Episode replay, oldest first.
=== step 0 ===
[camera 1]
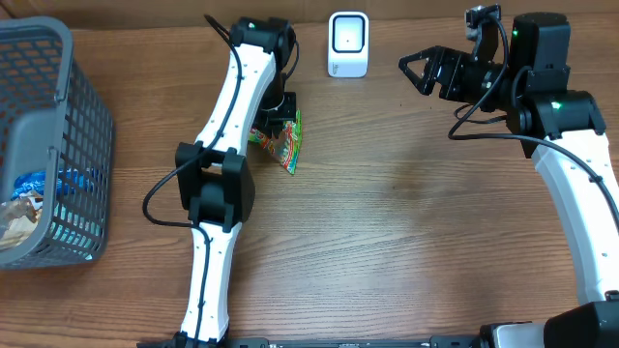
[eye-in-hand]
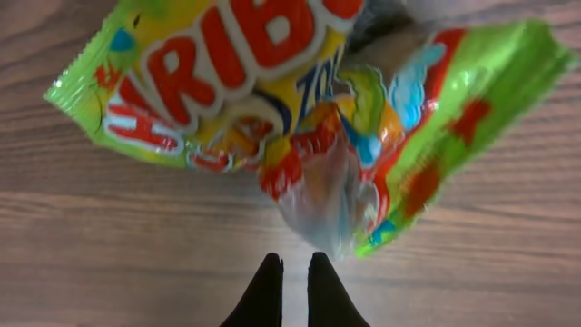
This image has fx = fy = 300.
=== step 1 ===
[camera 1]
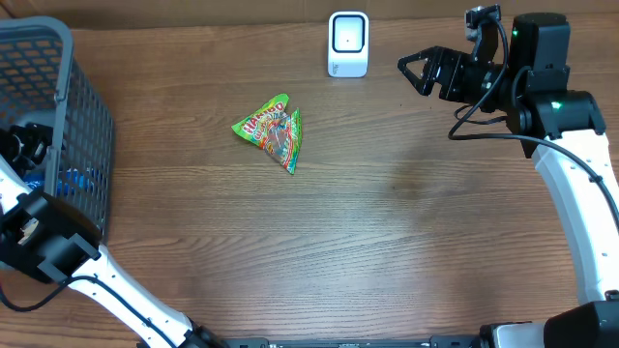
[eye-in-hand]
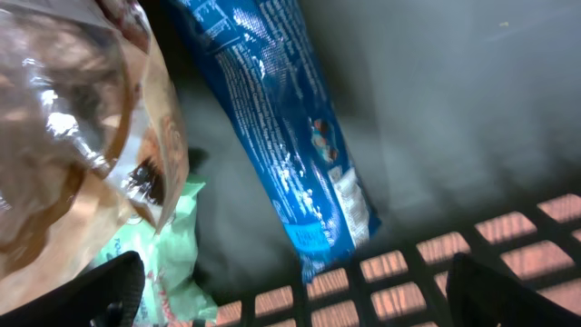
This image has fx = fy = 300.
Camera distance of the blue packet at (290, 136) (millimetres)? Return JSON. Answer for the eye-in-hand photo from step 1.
{"value_mm": 128}
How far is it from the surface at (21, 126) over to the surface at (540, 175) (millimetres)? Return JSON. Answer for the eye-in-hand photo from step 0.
{"value_mm": 272}
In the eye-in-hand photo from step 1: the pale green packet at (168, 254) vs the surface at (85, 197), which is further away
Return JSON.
{"value": "pale green packet at (168, 254)"}
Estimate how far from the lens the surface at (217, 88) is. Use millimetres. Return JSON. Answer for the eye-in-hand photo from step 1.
{"value_mm": 133}
